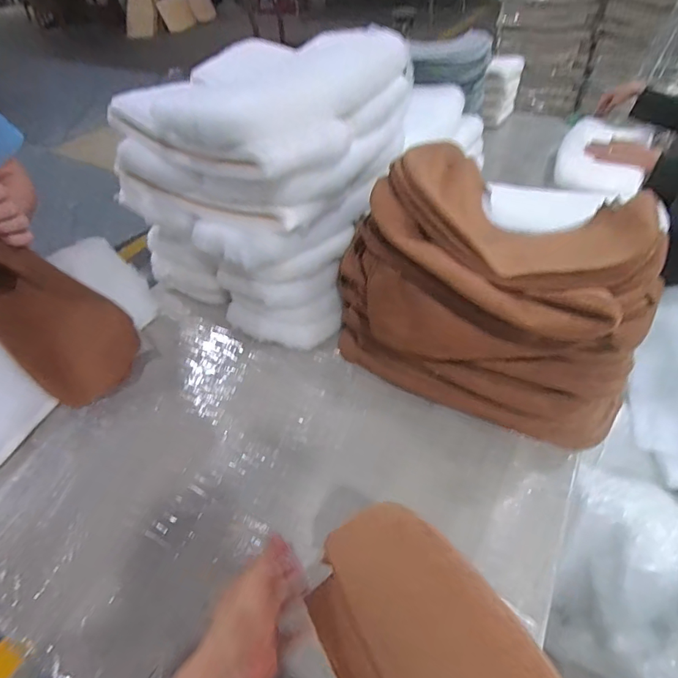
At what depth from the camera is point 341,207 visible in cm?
85.9

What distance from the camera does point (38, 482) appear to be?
0.752 m

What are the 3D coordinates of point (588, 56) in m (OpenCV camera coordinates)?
(1.184, -1.337, 2.150)

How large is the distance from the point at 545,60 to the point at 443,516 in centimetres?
248.2

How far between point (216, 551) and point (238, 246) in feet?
1.607

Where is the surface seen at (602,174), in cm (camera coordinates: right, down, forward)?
(70.8, -44.3, 122.0)

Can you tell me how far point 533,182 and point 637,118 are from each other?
0.618m

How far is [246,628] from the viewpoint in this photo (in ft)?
1.399

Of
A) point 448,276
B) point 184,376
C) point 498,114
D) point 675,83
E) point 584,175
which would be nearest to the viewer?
point 448,276

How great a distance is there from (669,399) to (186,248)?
1.219 metres

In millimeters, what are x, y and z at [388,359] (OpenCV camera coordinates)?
(91, 38, 840)

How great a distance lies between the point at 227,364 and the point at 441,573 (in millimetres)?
693

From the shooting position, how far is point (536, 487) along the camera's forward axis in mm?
704

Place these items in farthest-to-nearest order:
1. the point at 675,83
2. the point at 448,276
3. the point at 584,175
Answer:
1. the point at 675,83
2. the point at 584,175
3. the point at 448,276

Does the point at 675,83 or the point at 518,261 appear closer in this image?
the point at 518,261

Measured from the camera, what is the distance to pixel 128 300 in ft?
3.264

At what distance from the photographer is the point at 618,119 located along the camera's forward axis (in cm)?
157.7

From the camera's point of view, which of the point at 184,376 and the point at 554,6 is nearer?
the point at 184,376

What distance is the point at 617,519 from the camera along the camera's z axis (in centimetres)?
93.9

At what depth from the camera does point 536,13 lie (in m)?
2.180

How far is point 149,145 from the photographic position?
805 mm

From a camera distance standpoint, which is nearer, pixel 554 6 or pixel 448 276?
pixel 448 276

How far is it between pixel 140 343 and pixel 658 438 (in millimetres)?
1187
